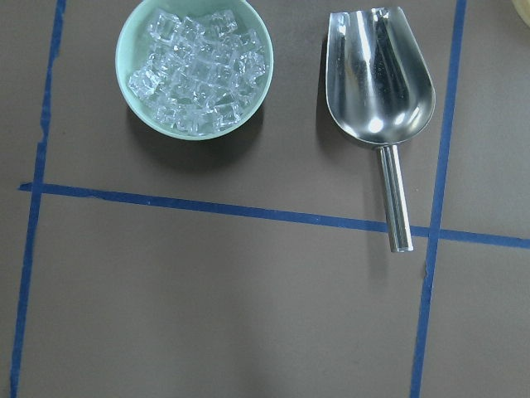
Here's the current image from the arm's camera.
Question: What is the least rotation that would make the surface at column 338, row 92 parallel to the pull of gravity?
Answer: 63°.

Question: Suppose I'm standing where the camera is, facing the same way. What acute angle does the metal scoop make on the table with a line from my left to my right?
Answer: 89°.

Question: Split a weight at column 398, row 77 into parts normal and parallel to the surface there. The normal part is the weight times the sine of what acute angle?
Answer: 60°.

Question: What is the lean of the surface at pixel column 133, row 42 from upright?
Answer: 24°.

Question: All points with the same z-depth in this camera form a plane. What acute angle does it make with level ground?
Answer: 0°.

